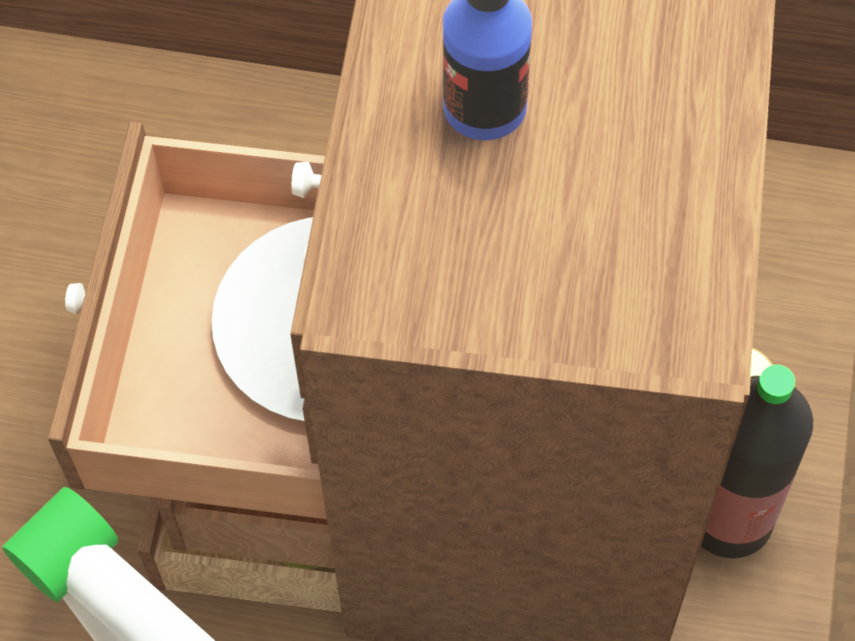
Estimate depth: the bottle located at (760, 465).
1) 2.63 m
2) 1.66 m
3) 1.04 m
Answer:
2) 1.66 m
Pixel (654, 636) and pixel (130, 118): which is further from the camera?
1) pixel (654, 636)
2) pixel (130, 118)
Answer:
2) pixel (130, 118)
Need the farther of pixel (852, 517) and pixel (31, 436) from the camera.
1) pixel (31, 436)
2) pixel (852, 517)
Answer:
2) pixel (852, 517)
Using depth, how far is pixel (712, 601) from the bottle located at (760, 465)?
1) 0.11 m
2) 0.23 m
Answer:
2) 0.23 m
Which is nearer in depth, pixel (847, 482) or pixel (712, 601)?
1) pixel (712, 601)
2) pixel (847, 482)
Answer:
1) pixel (712, 601)
